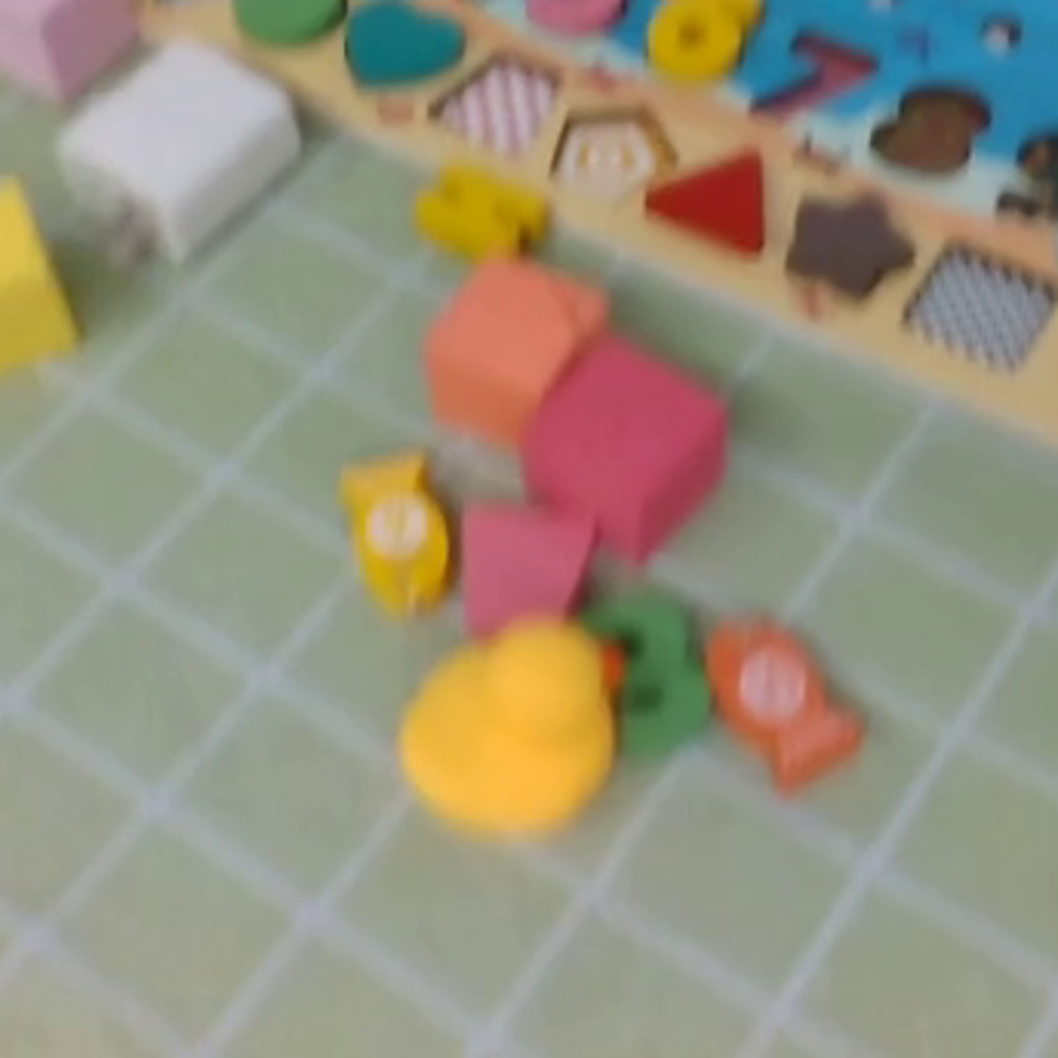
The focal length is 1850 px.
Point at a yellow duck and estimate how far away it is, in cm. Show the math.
Pixel: (509, 730)
Opposite edges: (402, 752), (611, 714)
Size in pixels = √((611 − 402)² + (752 − 714)²) = 212 px
Real size ≈ 4.9 cm
Distance from the camera = focal length × real size ÷ size in pixels = 1850 × 4.9 ÷ 212 = 42.8 cm
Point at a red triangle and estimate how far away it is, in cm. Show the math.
Pixel: (711, 201)
Opposite edges: (647, 202), (764, 202)
Size in pixels = 764 − 647 = 117 px
Real size ≈ 3.2 cm
Distance from the camera = focal length × real size ÷ size in pixels = 1850 × 3.2 ÷ 117 = 50.6 cm
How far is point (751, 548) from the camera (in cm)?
44.9
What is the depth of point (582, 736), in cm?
41.1
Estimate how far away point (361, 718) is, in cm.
43.5
